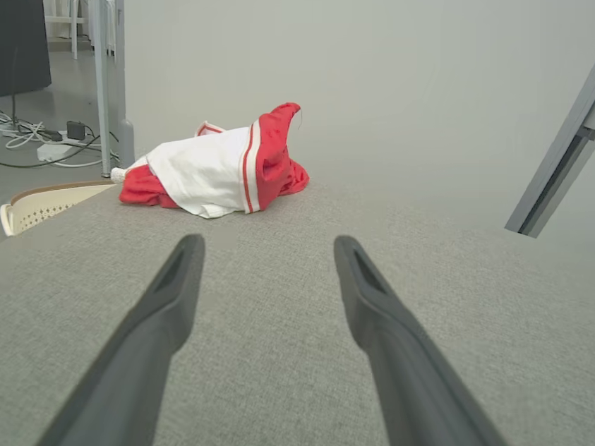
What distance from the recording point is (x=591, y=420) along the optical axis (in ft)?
0.711

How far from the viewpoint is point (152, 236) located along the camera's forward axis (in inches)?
11.87

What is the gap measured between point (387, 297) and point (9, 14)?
218.3 centimetres

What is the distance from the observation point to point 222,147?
35.6 cm

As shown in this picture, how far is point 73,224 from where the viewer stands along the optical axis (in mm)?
305

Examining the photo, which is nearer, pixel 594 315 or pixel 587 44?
pixel 594 315

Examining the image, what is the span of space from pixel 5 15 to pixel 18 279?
1944 mm

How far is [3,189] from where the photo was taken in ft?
3.451

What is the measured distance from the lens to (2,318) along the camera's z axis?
0.210m

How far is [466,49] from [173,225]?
62.5 centimetres

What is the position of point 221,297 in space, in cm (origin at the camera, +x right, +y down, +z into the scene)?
(-5.7, 5.5, 25.2)

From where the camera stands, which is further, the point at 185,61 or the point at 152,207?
the point at 185,61

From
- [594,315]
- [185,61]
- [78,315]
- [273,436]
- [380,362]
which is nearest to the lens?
[380,362]

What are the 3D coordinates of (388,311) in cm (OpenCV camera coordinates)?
(2.0, 2.0, 7.7)

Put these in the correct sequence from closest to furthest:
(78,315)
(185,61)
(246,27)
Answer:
(78,315) → (246,27) → (185,61)

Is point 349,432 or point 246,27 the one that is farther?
point 246,27

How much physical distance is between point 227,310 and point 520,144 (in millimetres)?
685

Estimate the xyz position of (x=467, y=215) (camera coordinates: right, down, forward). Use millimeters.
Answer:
(368, -16, 764)

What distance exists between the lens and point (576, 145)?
0.667 metres

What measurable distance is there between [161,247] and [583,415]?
32.4 cm

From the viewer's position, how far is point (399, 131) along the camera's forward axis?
0.736 m

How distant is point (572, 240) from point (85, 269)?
0.870 meters

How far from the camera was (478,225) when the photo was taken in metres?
0.455
